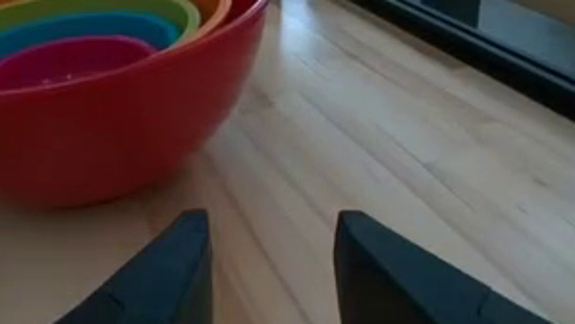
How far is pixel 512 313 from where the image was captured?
0.074m

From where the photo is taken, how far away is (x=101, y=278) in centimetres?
30.4

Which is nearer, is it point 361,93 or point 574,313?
point 574,313

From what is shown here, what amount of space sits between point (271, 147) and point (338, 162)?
0.046 metres

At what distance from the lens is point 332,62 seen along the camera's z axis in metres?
0.511

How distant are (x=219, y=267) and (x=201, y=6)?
0.557ft

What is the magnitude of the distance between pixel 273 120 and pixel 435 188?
0.126 metres

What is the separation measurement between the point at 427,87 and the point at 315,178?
14.2cm

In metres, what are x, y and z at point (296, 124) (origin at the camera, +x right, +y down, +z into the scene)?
(0.005, -0.026, 0.426)

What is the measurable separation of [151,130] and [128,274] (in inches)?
8.96

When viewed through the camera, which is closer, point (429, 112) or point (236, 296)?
point (236, 296)

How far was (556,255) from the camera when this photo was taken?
310mm

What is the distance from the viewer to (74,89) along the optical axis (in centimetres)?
26.0

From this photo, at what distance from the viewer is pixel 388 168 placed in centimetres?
37.5

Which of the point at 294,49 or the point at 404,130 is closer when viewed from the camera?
the point at 404,130

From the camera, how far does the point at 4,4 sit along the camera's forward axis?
42.2 cm

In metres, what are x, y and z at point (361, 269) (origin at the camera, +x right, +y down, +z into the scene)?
(0.010, 0.015, 0.092)

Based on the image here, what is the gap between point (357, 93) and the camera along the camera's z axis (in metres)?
0.461

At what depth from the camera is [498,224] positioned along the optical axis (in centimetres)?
33.0

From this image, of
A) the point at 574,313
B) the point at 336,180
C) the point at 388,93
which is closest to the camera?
the point at 574,313

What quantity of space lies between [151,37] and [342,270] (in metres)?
0.319

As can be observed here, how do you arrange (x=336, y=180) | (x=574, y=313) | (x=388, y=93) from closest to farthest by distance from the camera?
(x=574, y=313) < (x=336, y=180) < (x=388, y=93)

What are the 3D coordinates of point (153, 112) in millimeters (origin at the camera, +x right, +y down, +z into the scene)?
(-64, -23, 291)
